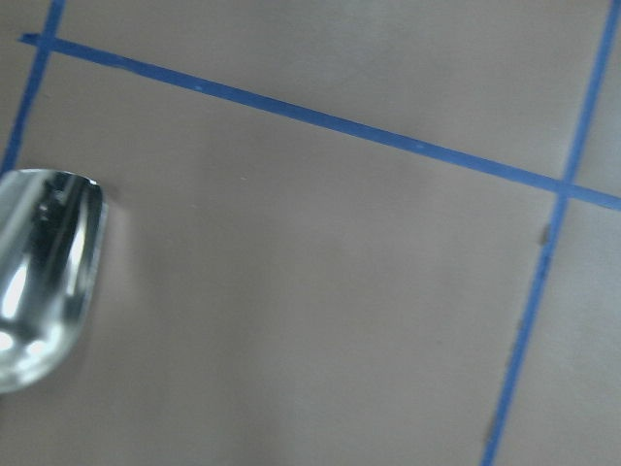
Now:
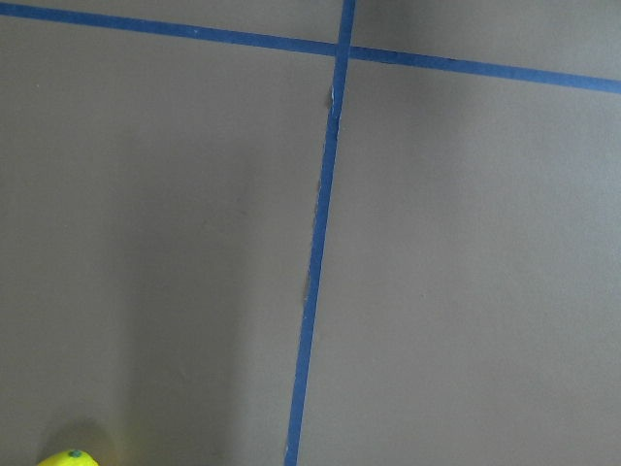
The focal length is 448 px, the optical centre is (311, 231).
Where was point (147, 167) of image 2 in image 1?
[348, 279]
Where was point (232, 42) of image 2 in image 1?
[455, 162]
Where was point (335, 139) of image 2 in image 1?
[543, 278]
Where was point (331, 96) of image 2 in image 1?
[546, 234]
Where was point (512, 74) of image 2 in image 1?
out of view
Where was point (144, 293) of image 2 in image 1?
[325, 411]
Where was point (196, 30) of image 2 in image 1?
[421, 144]
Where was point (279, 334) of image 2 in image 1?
out of view
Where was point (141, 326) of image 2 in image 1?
[317, 445]
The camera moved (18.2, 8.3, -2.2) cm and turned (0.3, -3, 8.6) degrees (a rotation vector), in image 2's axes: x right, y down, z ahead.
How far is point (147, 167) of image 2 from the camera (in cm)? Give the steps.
Match in image 1: (348, 279)
Lens distortion: small
Corrected for the turn = (348, 279) rotated by (-0.3, 3, -8.6) degrees = (379, 274)
Shift in x = 379 - 147 = 232 px
Pixels from centre = 379 - 311 = 68 px
Depth = (focal length * move right - pixels from centre * move ahead) / shift = (448 * 18.2 - 68 * (-2.2)) / 232 = (8153.6 - (-149.6)) / 232 = 8303.2 / 232 = 35.8 cm
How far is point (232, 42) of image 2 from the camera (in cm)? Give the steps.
Match in image 1: (455, 162)
Lens distortion: small
Corrected for the turn = (455, 162) rotated by (-0.3, 3, -8.6) degrees = (469, 140)
Shift in x = 469 - 232 = 237 px
Pixels from centre = 469 - 311 = 158 px
Depth = (focal length * move right - pixels from centre * move ahead) / shift = (448 * 18.2 - 158 * (-2.2)) / 237 = (8153.6 - (-347.6)) / 237 = 8501.2 / 237 = 35.9 cm
